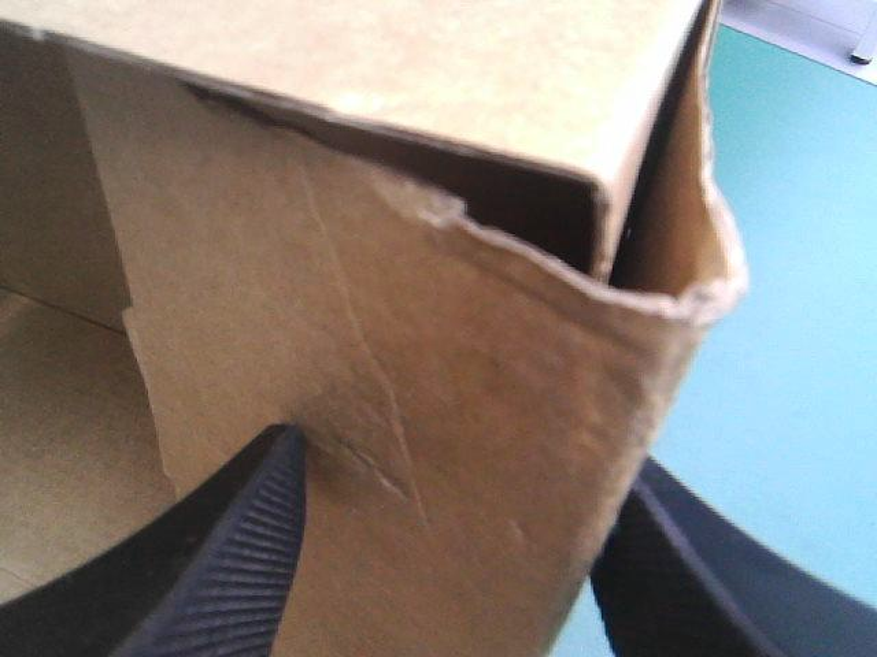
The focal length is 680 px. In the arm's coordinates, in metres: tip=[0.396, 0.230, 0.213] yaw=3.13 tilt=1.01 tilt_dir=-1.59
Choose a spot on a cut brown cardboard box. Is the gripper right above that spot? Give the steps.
Cut brown cardboard box: at (336, 293)
Spot straight below the gripper: (444, 474)
Error right in the image ≈ -0.017 m
Error up in the image ≈ 0.010 m
Image right, in the arm's axes = (cos(yaw), sin(yaw)) = (cos(3.13), sin(3.13)) = (-1.000, 0.012)
Image up, in the arm's axes = (-sin(yaw), cos(yaw)) = (-0.012, -1.000)
Move = error right * image right + error up * image up = -0.017 * (-1.000, 0.012) + 0.010 * (-0.012, -1.000) = (0.017, -0.010) m
New position = tip + move = (0.396, 0.230) + (0.017, -0.010) = (0.413, 0.220) m
Distance to move = sqrt(0.017^2 + (-0.010)^2) = 0.01972 m
Lined up (within 0.02 m)? 0.01972 < 0.02, so yes
